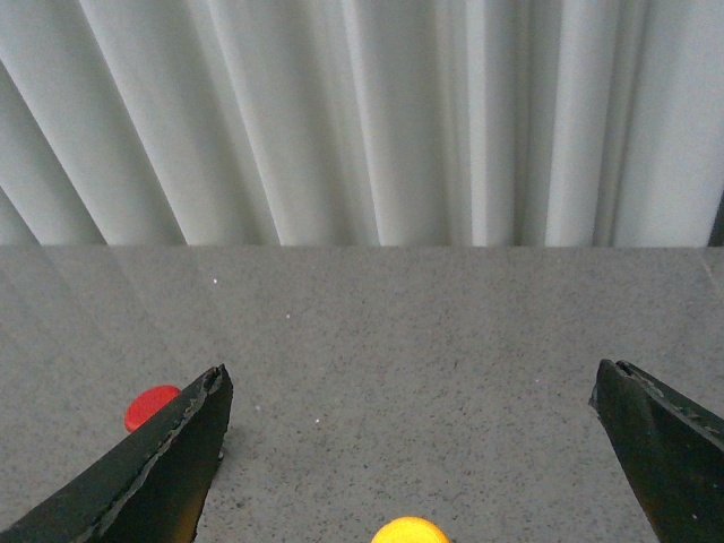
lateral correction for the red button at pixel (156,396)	left
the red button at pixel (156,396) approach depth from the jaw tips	14.5cm
